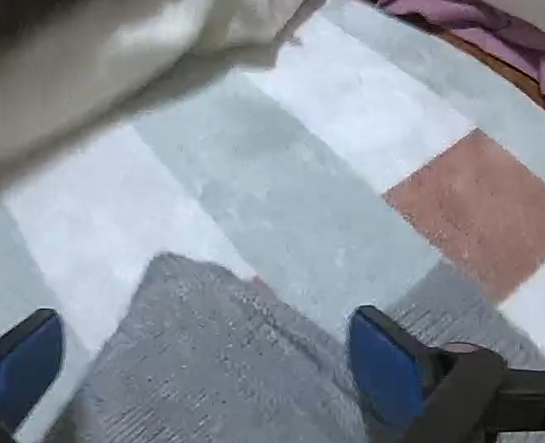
<question>is the surface at <442, 107> nearer to camera compared to the surface at <544, 250>
Yes or no?</question>
<answer>No</answer>
<question>Along the viewing direction, how far away is the surface at <72, 100>? Tell me briefly.</question>
<answer>Looking through the camera, the surface at <72, 100> is about 12.4 in away.</answer>
<question>Distance of the surface at <108, 214> from the lens? Tell me briefly.</question>
<answer>In this image, the depth of the surface at <108, 214> is roughly 11.9 in.</answer>
<question>Give the 3D distance separating the surface at <174, 198> and the surface at <108, 214>. Tell me briefly.</question>
<answer>Between the surface at <174, 198> and the surface at <108, 214>, the distance is 1.4 in.</answer>
<question>depth of the surface at <57, 244>
Tell me briefly.</question>
<answer>The surface at <57, 244> is at a depth of 11.6 in.</answer>
